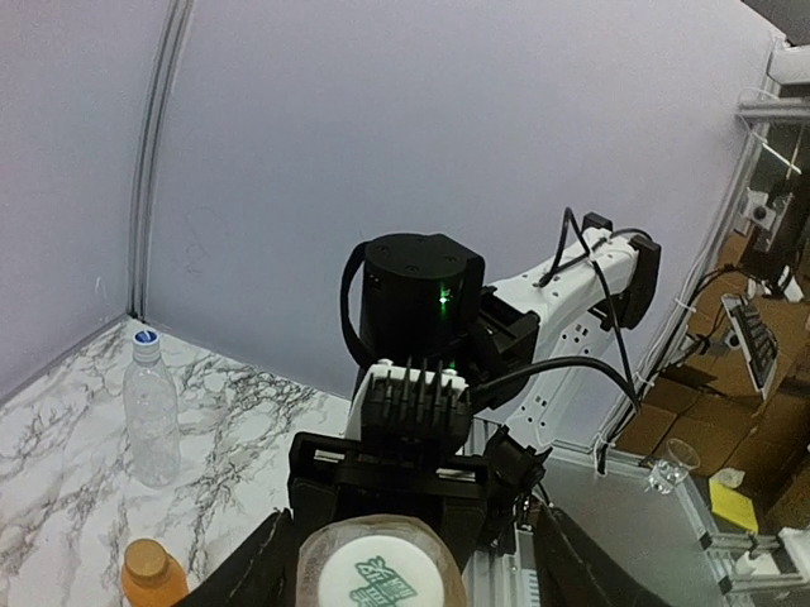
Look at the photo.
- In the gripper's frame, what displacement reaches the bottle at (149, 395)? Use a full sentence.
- The gripper should go 0.284 m to the left, 0.159 m down and 0.258 m forward.
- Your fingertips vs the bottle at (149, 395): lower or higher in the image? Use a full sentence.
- In the image, the fingertips appear lower than the bottle at (149, 395).
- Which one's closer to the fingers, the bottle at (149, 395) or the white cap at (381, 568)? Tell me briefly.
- The white cap.
